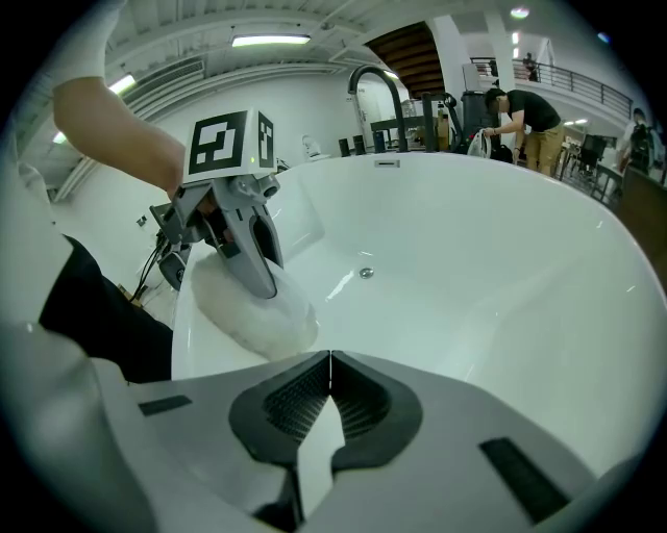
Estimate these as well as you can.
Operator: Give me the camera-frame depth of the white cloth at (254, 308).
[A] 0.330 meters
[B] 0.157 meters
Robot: [B]
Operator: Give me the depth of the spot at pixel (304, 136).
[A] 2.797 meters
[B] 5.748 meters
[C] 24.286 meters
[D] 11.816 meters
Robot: [A]
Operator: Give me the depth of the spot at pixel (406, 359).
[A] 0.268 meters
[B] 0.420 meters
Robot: [B]
